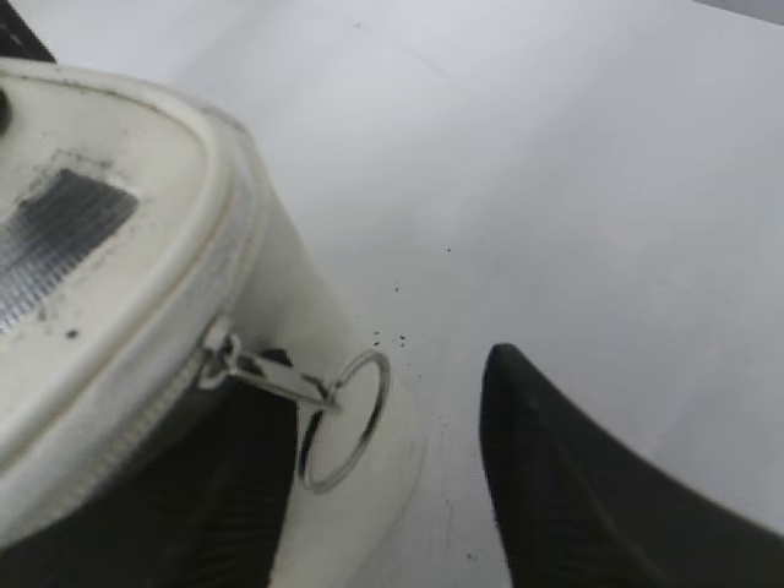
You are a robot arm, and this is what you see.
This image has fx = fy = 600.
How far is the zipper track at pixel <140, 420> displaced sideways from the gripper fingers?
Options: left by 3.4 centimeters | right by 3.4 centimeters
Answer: left by 3.4 centimeters
